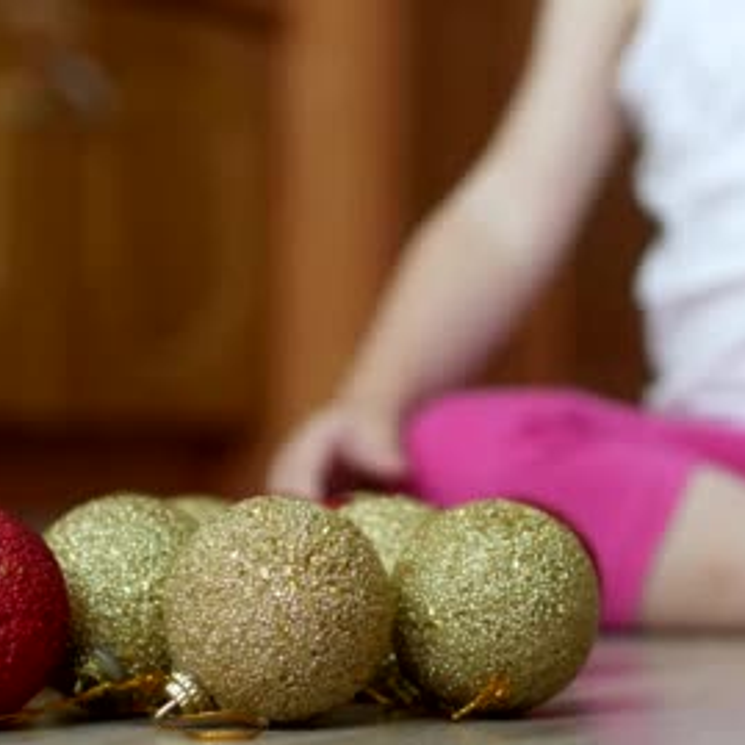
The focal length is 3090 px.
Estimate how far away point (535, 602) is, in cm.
86.8
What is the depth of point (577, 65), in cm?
151.4
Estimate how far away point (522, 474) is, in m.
1.283
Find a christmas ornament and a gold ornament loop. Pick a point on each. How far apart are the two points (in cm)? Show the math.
Christmas ornament: pixel (278, 610), depth ≈ 82.8 cm
Gold ornament loop: pixel (203, 715), depth ≈ 86.1 cm
Difference across the image ≈ 3.9 cm
Depth difference = 86.1 - 82.8 = 3.3 cm
Total distance = √(difference across the image² + depth difference²) = √(3.9² + 3.3²) = 5.1 cm
